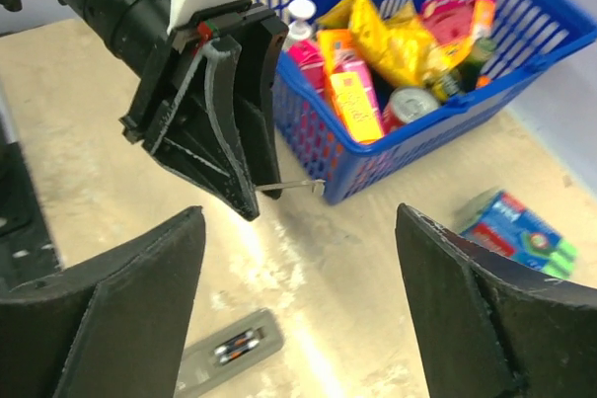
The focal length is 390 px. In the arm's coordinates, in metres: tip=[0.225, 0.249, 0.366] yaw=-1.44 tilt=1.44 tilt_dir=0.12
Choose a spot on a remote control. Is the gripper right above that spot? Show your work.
Remote control: pixel (227, 357)
Where the gripper would land: (268, 342)
Offset right in the picture ~ -0.044 m
Offset up in the picture ~ -0.016 m
Picture right, in the arm's axes = (cos(yaw), sin(yaw)) = (cos(-1.44), sin(-1.44)) = (0.130, -0.991)
Picture up, in the arm's axes = (-sin(yaw), cos(yaw)) = (0.991, 0.130)
Move = offset right * picture right + offset up * picture up = -0.044 * (0.130, -0.991) + (-0.016) * (0.991, 0.130) = (-0.022, 0.042) m
New position = tip + move = (0.225, 0.249) + (-0.022, 0.042) = (0.203, 0.291) m
Length of the move = sqrt((-0.022)**2 + 0.042**2) = 0.047 m
Lined up (within 0.02 m)? 0.047 >= 0.02, so no
